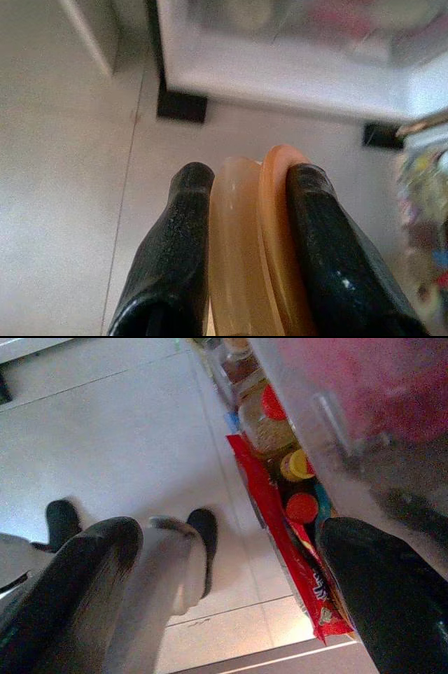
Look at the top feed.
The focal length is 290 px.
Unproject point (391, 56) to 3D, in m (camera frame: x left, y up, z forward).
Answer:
(-0.396, 0.265, 0.681)

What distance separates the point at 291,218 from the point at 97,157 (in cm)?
65.2

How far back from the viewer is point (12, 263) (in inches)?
23.10

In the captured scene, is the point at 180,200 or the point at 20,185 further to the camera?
the point at 20,185

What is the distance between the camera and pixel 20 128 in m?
0.630

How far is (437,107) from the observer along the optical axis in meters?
0.649

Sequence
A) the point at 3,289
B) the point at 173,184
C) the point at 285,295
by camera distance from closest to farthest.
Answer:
the point at 285,295
the point at 173,184
the point at 3,289

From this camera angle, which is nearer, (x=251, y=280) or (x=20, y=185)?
(x=251, y=280)

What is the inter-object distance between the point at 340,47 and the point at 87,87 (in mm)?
600

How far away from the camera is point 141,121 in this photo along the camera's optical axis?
2.207 feet

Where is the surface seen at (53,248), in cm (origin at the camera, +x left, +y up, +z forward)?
(37.1, -17.4, 60.1)

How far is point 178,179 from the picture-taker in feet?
0.295

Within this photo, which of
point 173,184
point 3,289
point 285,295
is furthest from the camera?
point 3,289

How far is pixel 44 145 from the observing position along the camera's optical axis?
0.632 m

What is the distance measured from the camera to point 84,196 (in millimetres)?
627

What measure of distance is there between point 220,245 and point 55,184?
0.666 m

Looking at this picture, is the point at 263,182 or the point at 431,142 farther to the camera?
the point at 431,142

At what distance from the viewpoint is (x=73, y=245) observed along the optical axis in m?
0.607

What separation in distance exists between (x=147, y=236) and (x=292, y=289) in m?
0.036

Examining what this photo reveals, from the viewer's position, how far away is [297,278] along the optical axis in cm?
6.6

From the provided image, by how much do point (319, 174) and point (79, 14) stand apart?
51.9cm

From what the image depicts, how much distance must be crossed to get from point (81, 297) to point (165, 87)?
1.616 feet

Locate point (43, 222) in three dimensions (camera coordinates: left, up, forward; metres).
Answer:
(0.396, -0.121, 0.606)
